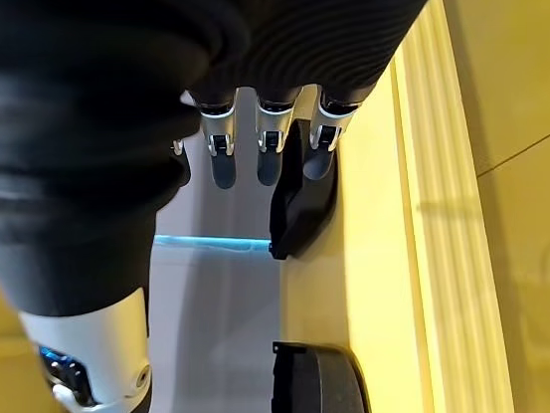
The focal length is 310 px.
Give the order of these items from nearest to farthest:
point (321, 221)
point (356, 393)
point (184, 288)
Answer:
point (356, 393)
point (321, 221)
point (184, 288)

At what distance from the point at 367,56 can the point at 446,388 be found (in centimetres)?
16.5

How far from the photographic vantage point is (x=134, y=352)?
0.071m

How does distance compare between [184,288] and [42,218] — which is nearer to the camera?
[42,218]

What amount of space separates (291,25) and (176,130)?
34 mm

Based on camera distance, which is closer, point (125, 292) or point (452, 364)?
point (125, 292)

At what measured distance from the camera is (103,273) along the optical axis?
59 millimetres

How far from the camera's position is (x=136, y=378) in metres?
0.074

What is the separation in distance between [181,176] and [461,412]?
18.3 cm

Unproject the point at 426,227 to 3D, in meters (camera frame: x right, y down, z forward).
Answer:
(0.087, 0.013, 0.188)

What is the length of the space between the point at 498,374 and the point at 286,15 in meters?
0.195

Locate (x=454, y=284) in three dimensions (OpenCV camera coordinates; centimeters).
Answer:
(9.9, 4.3, 17.8)

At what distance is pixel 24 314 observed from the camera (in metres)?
0.060

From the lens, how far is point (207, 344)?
2.219 ft

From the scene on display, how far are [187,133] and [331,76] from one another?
0.158ft

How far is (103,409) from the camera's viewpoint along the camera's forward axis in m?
0.071

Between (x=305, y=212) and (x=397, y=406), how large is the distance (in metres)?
0.232

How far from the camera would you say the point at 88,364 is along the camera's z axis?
0.066 meters

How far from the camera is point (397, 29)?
3.03 inches

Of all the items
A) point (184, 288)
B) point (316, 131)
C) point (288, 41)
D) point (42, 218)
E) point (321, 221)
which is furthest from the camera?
point (184, 288)

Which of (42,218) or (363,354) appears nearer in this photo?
(42,218)

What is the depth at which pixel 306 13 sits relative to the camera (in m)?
0.068

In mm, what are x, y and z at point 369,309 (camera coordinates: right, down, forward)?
(73, 79, 241)
